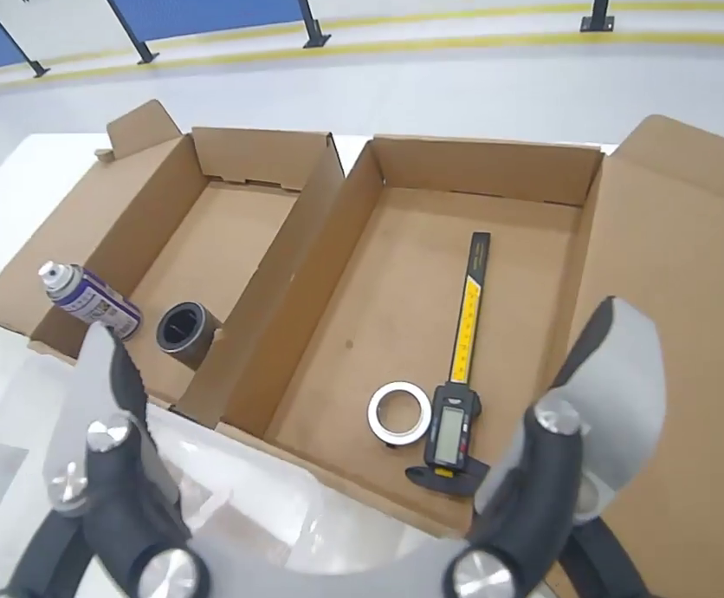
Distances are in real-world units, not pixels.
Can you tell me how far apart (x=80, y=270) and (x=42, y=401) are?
126mm

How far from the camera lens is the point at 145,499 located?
71 millimetres

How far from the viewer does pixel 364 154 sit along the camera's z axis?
425 mm

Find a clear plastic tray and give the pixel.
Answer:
(266, 507)

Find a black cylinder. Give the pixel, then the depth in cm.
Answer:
(185, 331), 37.1 cm

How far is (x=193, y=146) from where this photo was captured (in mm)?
530

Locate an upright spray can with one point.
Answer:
(83, 292)

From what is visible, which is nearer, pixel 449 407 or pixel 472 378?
pixel 449 407

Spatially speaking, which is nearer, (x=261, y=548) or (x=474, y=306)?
(x=261, y=548)

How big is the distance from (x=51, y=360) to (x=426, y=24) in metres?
2.437

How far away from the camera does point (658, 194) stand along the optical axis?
1.069 feet

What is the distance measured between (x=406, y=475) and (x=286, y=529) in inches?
3.99

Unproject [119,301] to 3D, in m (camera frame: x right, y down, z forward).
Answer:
(-0.258, 0.003, 0.424)

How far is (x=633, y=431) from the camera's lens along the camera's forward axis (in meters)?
0.082

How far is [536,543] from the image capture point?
0.218 ft

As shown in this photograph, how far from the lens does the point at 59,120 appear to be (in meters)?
2.695

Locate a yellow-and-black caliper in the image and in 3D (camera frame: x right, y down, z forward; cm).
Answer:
(462,367), at (8.1, 5.5, 33.7)

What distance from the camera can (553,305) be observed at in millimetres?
355

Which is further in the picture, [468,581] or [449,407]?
[449,407]

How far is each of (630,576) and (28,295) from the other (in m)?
0.616

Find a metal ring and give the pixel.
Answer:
(399, 412)

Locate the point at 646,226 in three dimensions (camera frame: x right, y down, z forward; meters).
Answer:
(0.209, -0.053, 0.311)
